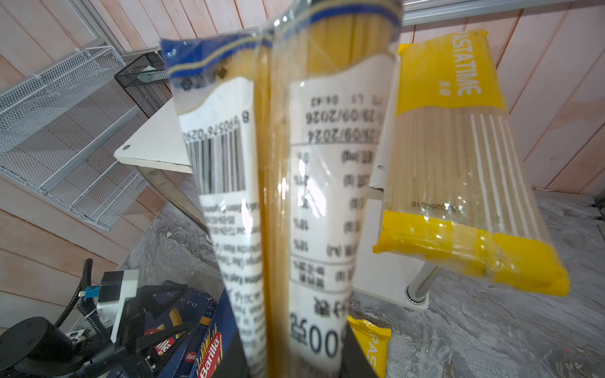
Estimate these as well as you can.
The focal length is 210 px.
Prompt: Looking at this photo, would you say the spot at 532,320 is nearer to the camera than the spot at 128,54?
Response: Yes

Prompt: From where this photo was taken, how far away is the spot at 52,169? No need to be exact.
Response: Maybe 0.55 metres.

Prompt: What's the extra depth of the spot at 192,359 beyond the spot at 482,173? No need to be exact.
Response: My estimate is 0.28 metres.

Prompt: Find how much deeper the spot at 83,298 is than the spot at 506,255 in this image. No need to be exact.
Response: Looks like 0.20 metres.

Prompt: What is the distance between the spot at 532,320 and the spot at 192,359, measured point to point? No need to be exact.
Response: I'd say 0.62 metres.

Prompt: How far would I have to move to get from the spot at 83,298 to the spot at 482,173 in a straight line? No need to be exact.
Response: Around 0.48 metres, point to point.

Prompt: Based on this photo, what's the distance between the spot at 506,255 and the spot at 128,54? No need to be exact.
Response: 0.87 metres or so.

